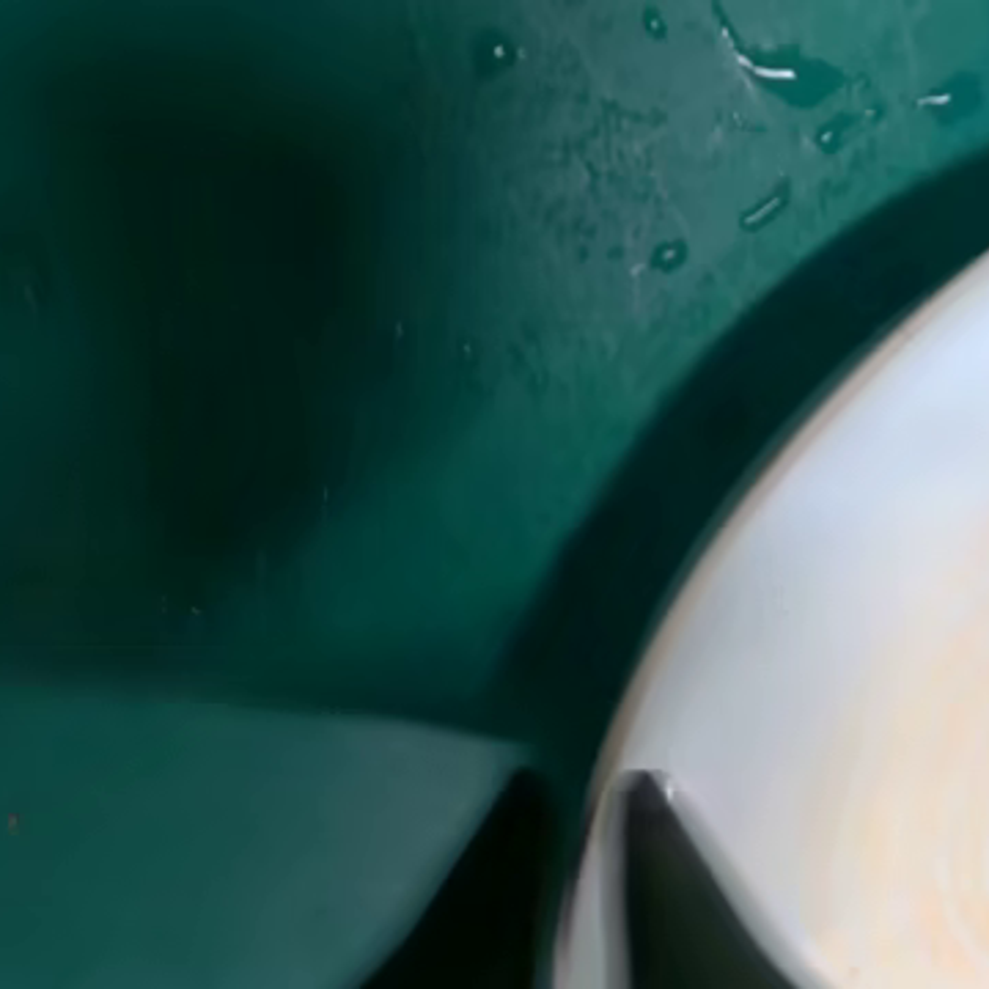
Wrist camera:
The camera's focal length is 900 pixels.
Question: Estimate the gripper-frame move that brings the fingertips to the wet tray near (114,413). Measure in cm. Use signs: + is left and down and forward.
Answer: [4.5, -4.1, 1.0]

